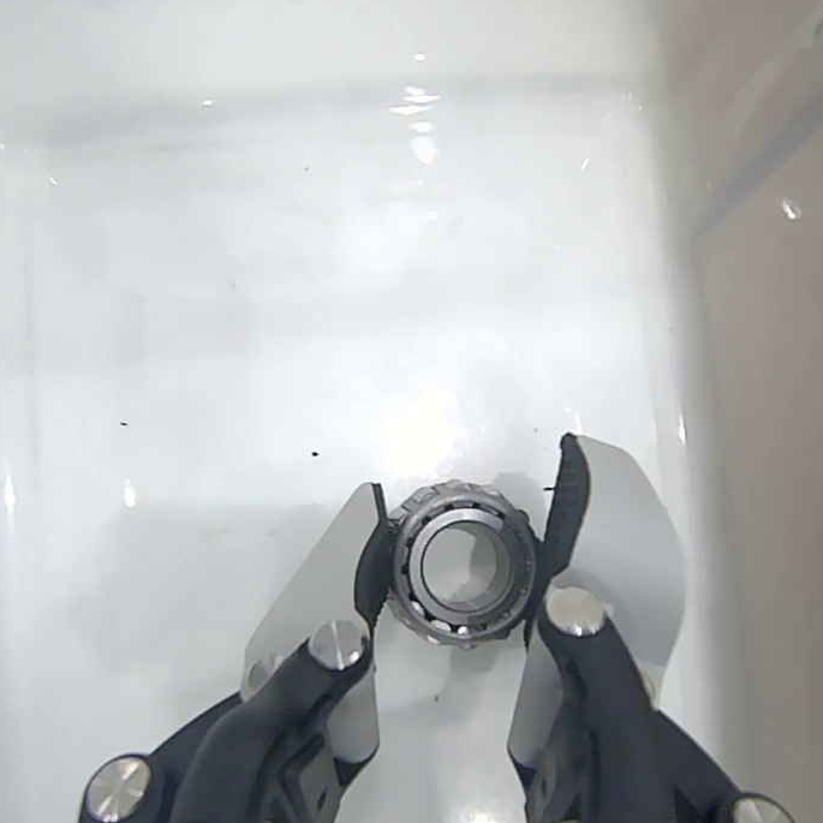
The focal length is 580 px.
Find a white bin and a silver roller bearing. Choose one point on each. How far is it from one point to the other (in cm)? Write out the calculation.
White bin: at (112, 225), depth ≈ 13.7 cm
Silver roller bearing: at (464, 552), depth ≈ 13.1 cm
Difference across the image ≈ 11.6 cm
Depth difference = 13.7 - 13.1 = 0.6 cm
Distance = sqrt(difference across the image^2 + depth difference^2) = sqrt(11.6^2 + 0.6^2) = 11.6 cm
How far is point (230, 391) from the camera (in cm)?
13.8
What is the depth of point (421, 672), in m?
0.139
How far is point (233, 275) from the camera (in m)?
0.139
